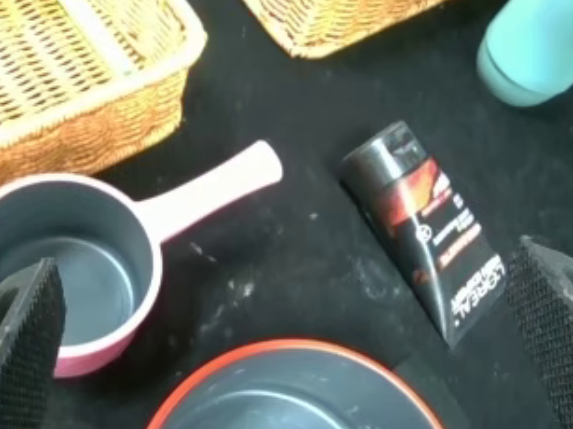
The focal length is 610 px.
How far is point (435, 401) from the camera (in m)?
0.280
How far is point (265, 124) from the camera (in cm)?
38.8
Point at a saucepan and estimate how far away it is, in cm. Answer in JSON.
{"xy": [58, 217], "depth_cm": 30.4}
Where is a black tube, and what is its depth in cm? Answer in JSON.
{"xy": [424, 224], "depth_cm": 34.8}
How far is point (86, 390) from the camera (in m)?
0.297
